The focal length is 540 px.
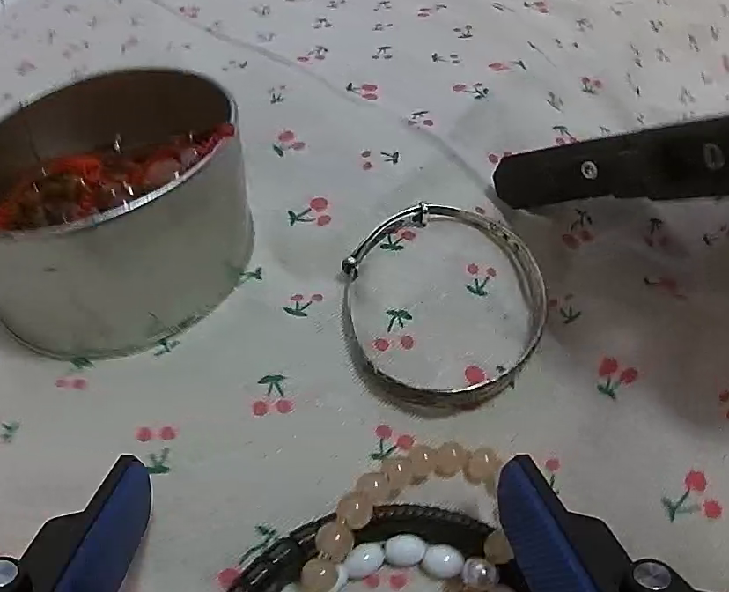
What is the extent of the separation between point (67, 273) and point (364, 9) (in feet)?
0.782

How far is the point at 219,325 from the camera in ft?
0.510

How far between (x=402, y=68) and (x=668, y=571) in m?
0.225

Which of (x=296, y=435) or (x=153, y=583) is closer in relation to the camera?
(x=153, y=583)

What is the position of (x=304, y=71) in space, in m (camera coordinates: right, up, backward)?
(-0.026, 0.104, -0.237)

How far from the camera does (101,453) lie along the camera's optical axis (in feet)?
0.414

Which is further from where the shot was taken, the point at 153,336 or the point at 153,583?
the point at 153,336

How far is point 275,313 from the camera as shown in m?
0.158

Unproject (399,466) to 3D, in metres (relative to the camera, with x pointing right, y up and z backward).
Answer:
(0.009, -0.042, -0.129)

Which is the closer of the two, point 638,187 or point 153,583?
point 153,583

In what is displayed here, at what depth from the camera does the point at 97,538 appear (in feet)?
0.267

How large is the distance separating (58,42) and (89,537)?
31.7cm

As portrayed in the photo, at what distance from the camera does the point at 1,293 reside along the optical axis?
13.1 centimetres

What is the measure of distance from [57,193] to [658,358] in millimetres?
200

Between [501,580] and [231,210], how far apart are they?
0.405ft

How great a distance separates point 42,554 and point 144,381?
0.239 ft

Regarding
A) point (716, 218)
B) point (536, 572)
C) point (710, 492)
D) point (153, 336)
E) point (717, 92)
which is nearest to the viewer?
point (536, 572)

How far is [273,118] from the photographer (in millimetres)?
218

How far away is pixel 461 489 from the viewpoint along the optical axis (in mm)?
130

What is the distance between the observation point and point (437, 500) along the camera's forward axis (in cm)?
12.9

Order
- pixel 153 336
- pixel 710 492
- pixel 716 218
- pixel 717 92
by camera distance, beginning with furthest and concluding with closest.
pixel 717 92
pixel 716 218
pixel 153 336
pixel 710 492

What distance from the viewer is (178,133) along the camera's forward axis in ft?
0.626

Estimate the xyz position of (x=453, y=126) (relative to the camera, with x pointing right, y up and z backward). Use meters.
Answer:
(0.036, 0.067, -0.206)
